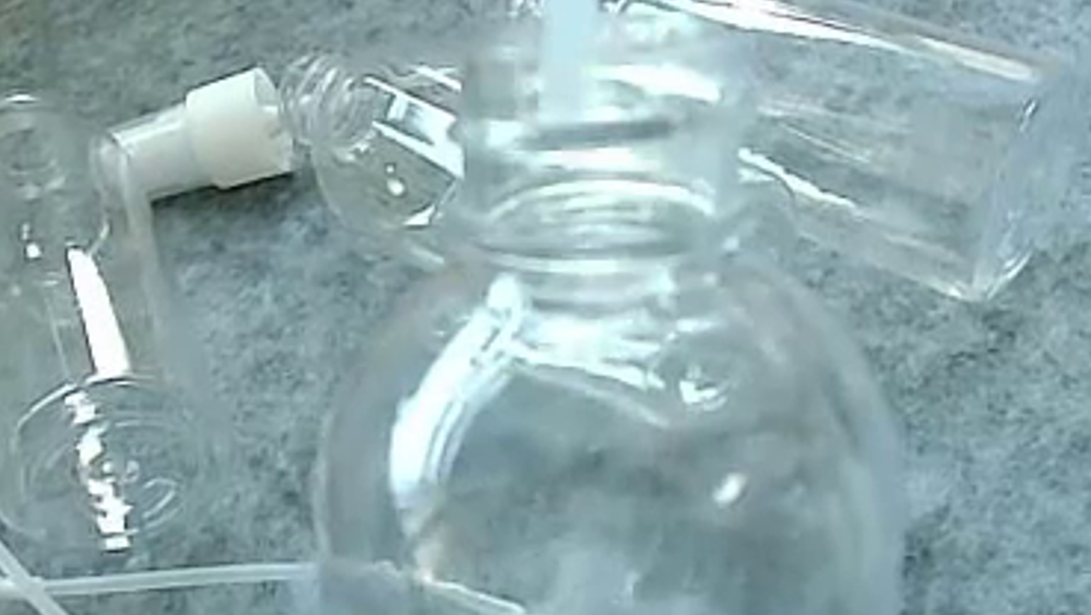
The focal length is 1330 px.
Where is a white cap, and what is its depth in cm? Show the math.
Pixel: (226, 137)
Endpoints: (130, 167), (282, 116)
Size in the image = √((282 − 130)² + (167 − 116)²) = 160 px
True size ≈ 3.6 cm
Distance = focal length × true size ÷ size in the image = 1330 × 3.6 ÷ 160 = 29.9 cm
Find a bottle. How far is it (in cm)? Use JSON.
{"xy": [93, 418], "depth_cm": 26.7}
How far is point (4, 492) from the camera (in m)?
0.260
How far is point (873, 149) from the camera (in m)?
0.267
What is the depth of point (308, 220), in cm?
29.0
